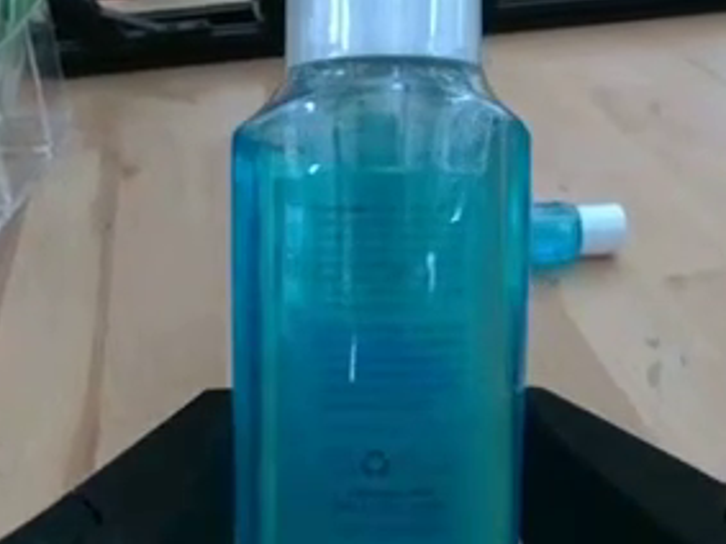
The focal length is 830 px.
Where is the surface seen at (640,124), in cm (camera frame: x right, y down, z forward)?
(15.9, -8.6, 49.5)

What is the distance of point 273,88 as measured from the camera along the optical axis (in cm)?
55.2

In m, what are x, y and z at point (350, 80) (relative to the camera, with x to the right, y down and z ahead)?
(-0.002, -0.020, 0.087)

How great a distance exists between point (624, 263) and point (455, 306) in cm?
30.8

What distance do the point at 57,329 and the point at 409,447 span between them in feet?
0.942

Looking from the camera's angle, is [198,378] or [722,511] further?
[198,378]

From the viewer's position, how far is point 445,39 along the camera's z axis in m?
0.090

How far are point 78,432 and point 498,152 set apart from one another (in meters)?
0.244

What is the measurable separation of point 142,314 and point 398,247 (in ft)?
0.923

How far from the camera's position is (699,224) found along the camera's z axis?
40.4cm

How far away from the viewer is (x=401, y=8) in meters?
0.087

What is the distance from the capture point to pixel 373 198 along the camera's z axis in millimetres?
85

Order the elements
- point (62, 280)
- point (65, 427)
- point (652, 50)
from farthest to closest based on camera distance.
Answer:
point (652, 50) → point (62, 280) → point (65, 427)

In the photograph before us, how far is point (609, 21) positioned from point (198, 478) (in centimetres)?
63.3

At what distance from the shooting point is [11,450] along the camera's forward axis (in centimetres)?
28.2

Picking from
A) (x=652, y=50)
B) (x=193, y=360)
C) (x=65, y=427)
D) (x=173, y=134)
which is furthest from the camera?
(x=652, y=50)

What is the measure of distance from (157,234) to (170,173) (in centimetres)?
6.5

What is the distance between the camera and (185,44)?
1.909 feet

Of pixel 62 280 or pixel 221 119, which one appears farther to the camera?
pixel 221 119

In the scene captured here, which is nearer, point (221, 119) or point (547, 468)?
point (547, 468)

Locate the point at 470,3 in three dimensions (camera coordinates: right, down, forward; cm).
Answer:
(1.2, -3.0, 9.3)

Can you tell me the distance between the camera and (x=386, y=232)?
85 millimetres

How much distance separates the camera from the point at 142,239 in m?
0.396
